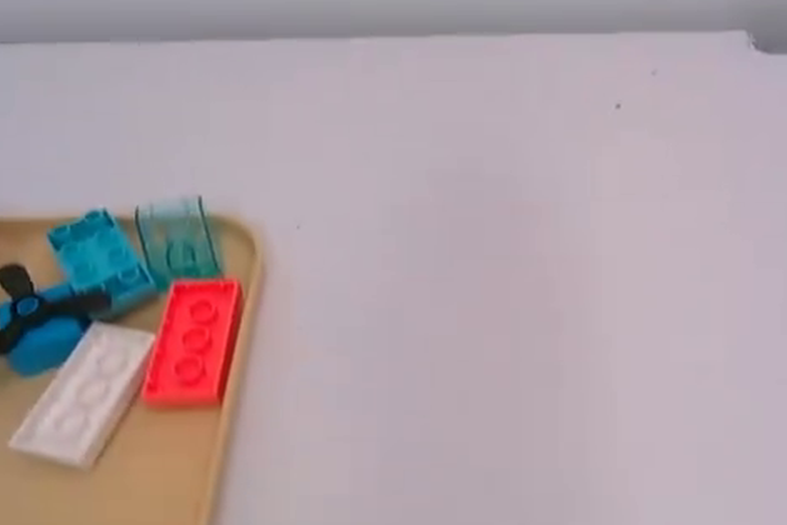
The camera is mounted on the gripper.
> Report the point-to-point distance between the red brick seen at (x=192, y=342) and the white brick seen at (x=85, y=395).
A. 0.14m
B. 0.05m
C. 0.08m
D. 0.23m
B
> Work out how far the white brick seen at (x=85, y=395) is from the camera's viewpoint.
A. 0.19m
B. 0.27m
B
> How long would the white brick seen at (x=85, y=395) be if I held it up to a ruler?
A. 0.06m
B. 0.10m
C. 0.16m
A
